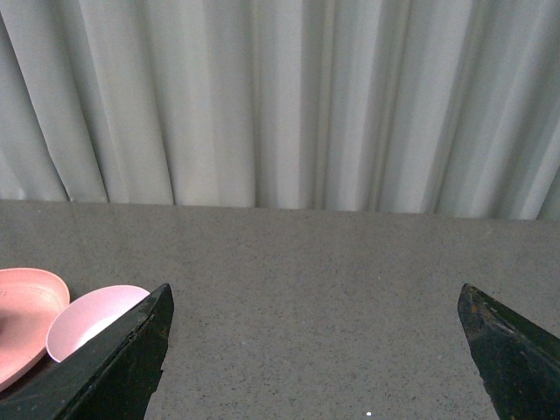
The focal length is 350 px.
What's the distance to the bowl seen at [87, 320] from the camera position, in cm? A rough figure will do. ~44 cm
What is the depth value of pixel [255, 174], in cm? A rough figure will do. ~74 cm
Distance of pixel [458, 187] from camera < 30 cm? no
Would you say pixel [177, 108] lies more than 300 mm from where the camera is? yes
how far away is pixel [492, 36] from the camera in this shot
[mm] ~586 mm
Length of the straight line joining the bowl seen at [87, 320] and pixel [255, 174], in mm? ~416 mm
